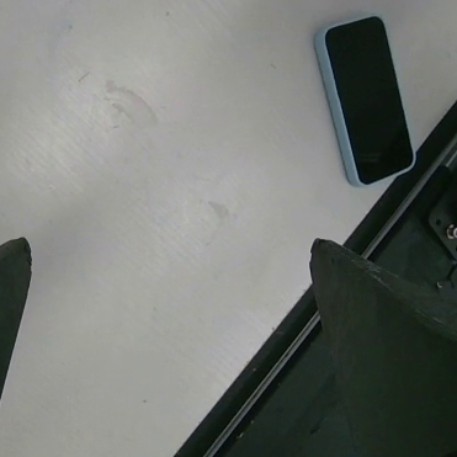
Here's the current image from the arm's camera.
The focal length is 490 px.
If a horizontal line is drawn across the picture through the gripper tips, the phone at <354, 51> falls above it.
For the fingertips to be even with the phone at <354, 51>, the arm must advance 29.2 centimeters.
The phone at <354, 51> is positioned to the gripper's right.
